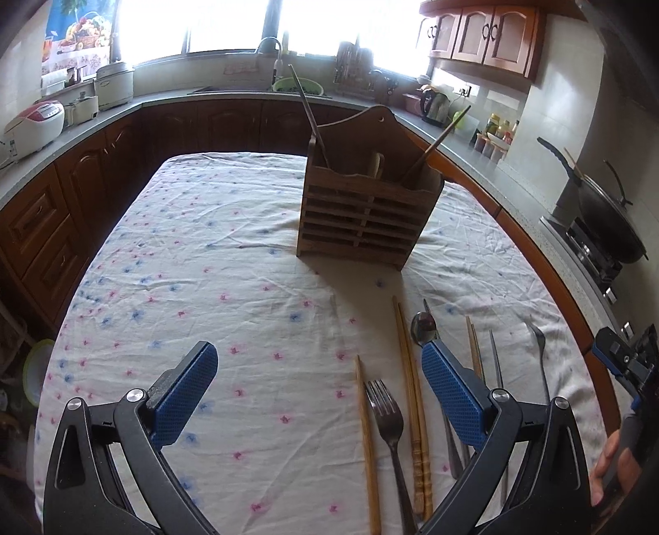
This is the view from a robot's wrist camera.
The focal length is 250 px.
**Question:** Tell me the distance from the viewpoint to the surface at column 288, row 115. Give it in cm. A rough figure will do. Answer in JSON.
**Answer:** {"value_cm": 115}

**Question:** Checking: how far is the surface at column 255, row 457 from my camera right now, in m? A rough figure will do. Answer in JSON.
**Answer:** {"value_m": 0.15}

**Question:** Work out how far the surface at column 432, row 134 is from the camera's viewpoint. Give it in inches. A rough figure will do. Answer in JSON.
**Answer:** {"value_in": 36}

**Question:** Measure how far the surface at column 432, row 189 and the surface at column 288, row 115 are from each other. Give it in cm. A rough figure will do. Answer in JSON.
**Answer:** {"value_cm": 118}

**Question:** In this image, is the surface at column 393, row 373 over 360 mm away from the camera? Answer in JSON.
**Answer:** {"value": false}

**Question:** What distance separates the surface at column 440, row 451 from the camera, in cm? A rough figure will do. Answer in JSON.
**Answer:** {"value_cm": 16}

